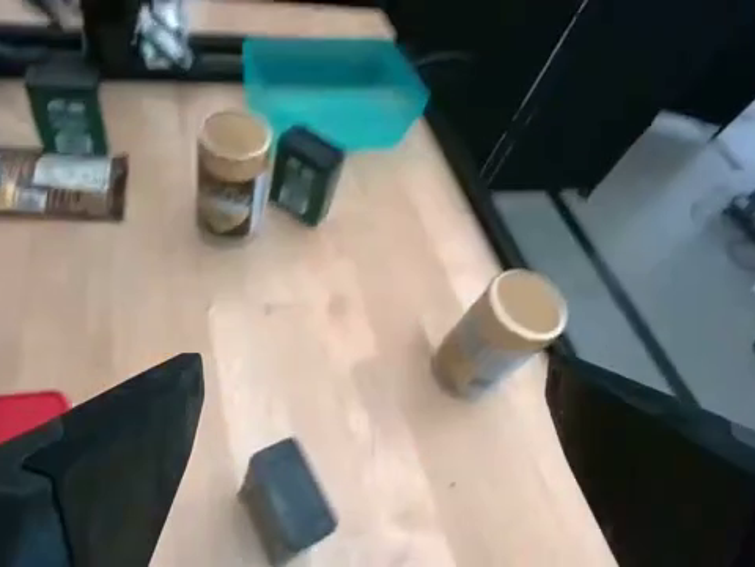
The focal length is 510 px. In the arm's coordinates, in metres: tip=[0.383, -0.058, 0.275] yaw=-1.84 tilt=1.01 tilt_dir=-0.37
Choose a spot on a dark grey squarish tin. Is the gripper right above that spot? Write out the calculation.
Dark grey squarish tin: pixel (288, 496)
Spot straight below the gripper: (288, 546)
Error right in the image ≈ -0.001 m
Error up in the image ≈ 0.026 m
Image right, in the arm's axes = (cos(yaw), sin(yaw)) = (cos(-1.84), sin(-1.84)) = (-0.266, -0.964)
Image up, in the arm's axes = (-sin(yaw), cos(yaw)) = (0.964, -0.266)
Move = error right × image right + error up × image up = -0.001 × (-0.266, -0.964) + 0.026 × (0.964, -0.266) = (0.025, -0.006) m
Target = tip + move = (0.383, -0.058) + (0.025, -0.006) = (0.408, -0.064) m
Length of the move = √(0.025² + (-0.006)²) = 0.026 m
Lined up (within 0.02 m)? 0.026 ≥ 0.02, so no
